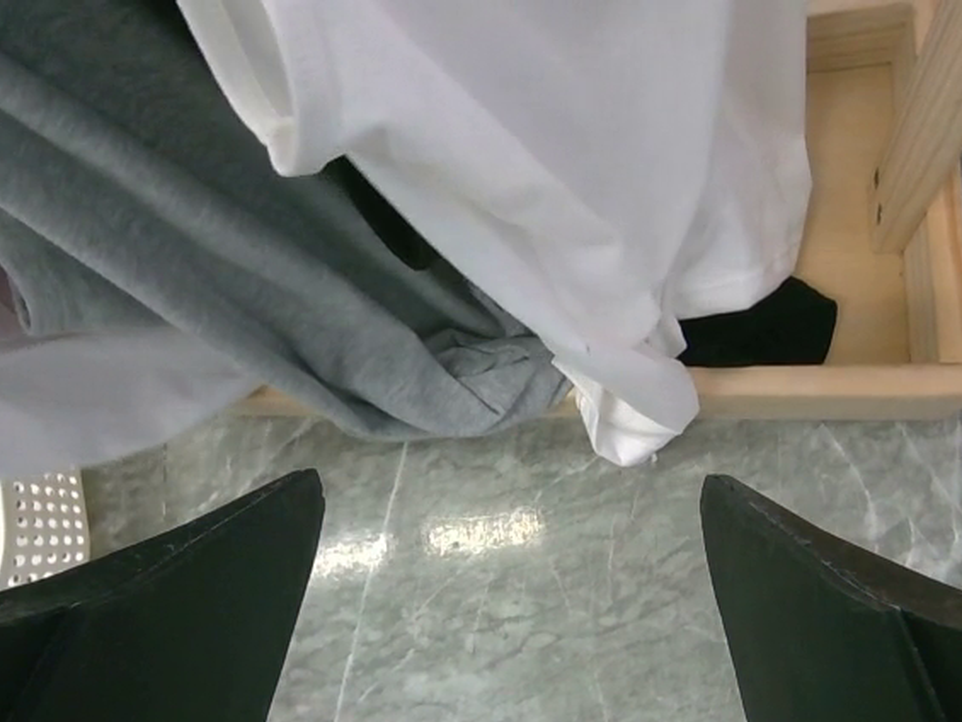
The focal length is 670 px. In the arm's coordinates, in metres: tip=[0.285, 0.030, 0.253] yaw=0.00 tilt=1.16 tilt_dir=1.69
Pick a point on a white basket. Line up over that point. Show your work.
White basket: at (31, 535)
Where the gripper would land: (643, 547)
Offset right in the image ≈ -0.364 m
Offset up in the image ≈ 0.007 m
Image right, in the arm's axes = (cos(yaw), sin(yaw)) = (cos(0.00), sin(0.00)) = (1.000, 0.000)
Image up, in the arm's axes = (-sin(yaw), cos(yaw)) = (0.000, 1.000)
Move = offset right * image right + offset up * image up = -0.364 * (1.000, 0.000) + 0.007 * (0.000, 1.000) = (-0.364, 0.007) m
Goal = tip + move = (0.285, 0.030) + (-0.364, 0.007) = (-0.079, 0.037) m
Length of the move = sqrt((-0.364)^2 + 0.007^2) = 0.364 m
Lined up before moving (within 0.02 m)? 0.364 >= 0.02, so no
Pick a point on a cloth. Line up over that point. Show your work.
Cloth: at (133, 212)
Where the gripper would land: (643, 547)
Offset right in the image ≈ -0.138 m
Offset up in the image ≈ 0.100 m
Image right, in the arm's axes = (cos(yaw), sin(yaw)) = (cos(0.00), sin(0.00)) = (1.000, 0.000)
Image up, in the arm's axes = (-sin(yaw), cos(yaw)) = (0.000, 1.000)
Move = offset right * image right + offset up * image up = -0.138 * (1.000, 0.000) + 0.100 * (0.000, 1.000) = (-0.138, 0.100) m
Goal = tip + move = (0.285, 0.030) + (-0.138, 0.100) = (0.147, 0.130) m
Length of the move = sqrt((-0.138)^2 + 0.100^2) = 0.170 m
Lined up before moving (within 0.02 m)? 0.170 >= 0.02, so no
